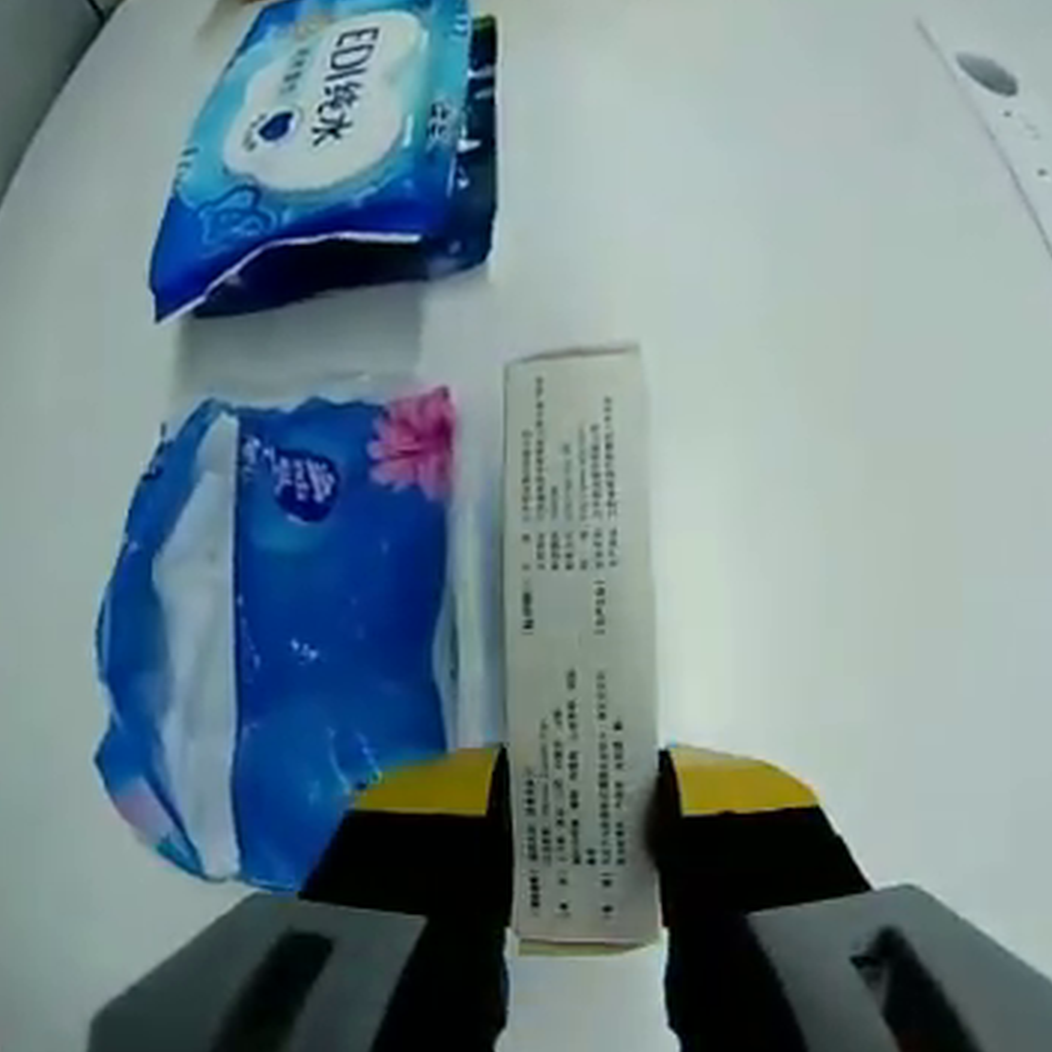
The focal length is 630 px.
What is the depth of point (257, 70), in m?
0.198
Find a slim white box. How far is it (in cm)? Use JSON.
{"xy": [582, 636], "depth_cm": 10.7}
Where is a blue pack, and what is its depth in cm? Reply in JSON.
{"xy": [278, 636], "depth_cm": 11.4}
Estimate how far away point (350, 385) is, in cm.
19.4
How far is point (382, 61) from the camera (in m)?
0.191
